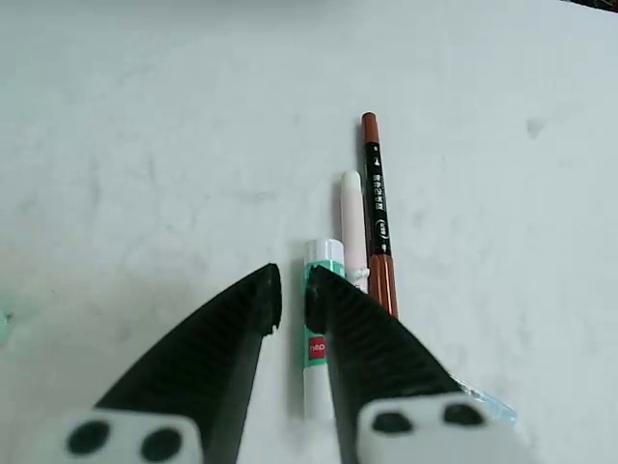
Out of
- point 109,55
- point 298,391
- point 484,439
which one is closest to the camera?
point 484,439

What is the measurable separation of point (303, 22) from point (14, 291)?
0.927 feet

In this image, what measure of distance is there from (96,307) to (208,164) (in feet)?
0.355

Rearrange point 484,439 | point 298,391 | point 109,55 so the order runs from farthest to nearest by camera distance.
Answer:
point 109,55, point 298,391, point 484,439

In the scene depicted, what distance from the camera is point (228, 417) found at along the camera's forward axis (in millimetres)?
88

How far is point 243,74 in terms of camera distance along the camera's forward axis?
0.319 m

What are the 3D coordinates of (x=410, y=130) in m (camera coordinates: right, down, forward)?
(0.071, -0.079, 0.335)

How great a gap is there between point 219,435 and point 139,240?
0.614 ft

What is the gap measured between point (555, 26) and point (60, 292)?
1.603 feet

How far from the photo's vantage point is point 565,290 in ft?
0.943

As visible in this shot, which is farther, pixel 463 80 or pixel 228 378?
pixel 463 80

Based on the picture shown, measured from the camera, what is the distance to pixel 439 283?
272mm

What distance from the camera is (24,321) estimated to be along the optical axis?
0.709 ft

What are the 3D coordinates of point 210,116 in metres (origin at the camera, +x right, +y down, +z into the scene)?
(-0.073, -0.079, 0.297)

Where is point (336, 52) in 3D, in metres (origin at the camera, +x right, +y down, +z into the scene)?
(0.015, -0.143, 0.348)

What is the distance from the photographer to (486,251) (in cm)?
29.2

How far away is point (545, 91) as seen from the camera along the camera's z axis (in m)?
0.393

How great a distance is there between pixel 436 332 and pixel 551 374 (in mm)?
71

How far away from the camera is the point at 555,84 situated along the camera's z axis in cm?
40.1

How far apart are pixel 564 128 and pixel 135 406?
39.8 centimetres

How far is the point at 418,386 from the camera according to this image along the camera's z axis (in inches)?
3.64

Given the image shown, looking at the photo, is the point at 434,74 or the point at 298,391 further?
the point at 434,74
